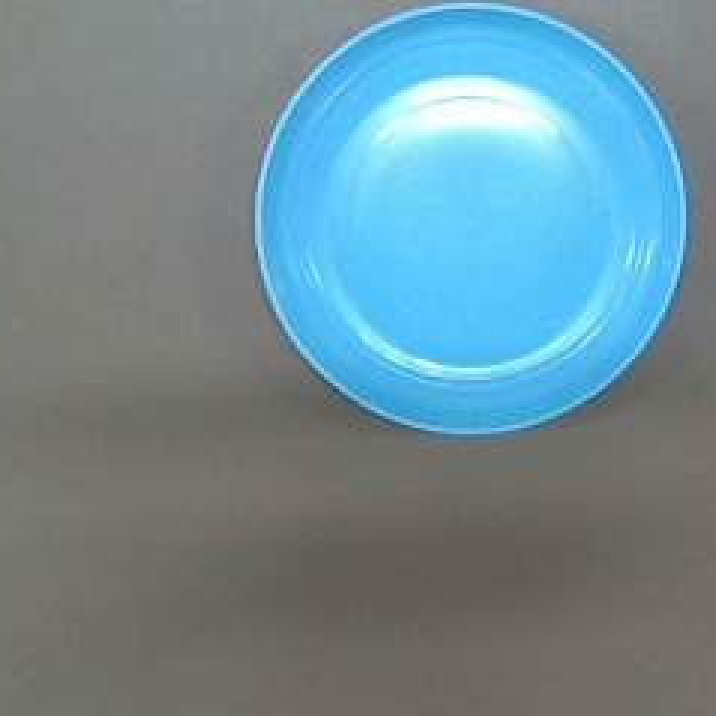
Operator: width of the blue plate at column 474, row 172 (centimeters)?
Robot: To fit around the blue plate at column 474, row 172, the fingers should spread 19.7 cm.
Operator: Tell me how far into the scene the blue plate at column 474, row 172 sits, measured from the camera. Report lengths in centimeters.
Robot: The camera is separated from the blue plate at column 474, row 172 by 54.7 cm.
